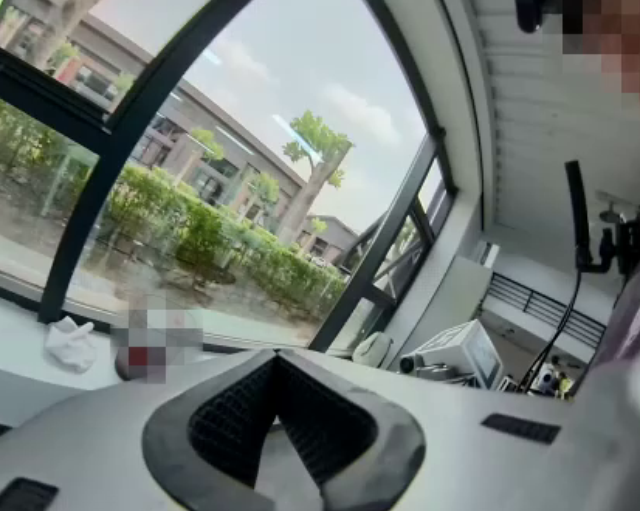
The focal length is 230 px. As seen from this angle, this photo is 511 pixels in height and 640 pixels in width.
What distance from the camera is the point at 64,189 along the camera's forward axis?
0.427 m

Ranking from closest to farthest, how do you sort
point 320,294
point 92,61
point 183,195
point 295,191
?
point 92,61, point 183,195, point 295,191, point 320,294

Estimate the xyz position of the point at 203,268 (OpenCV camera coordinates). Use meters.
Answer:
(-0.510, 0.064, 0.951)

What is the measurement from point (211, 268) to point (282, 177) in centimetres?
54.2

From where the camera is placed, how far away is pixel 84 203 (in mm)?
433

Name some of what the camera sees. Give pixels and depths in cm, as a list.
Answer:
- cloth [70, 344]: 44.2 cm

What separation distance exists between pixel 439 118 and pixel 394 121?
0.471 m

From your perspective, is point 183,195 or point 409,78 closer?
point 183,195

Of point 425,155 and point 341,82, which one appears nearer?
point 341,82

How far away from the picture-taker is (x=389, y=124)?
139.7 cm

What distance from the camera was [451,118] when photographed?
59.48 inches

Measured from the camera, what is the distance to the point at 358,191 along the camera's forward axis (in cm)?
144.1

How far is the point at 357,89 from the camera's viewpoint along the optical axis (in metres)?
1.116

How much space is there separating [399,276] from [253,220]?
1.594 meters

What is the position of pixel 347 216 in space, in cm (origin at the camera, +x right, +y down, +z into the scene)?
(17.7, -24.5, 146.5)

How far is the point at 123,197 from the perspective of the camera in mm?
614

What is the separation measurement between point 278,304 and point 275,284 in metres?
0.149

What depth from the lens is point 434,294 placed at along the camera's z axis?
2184 mm
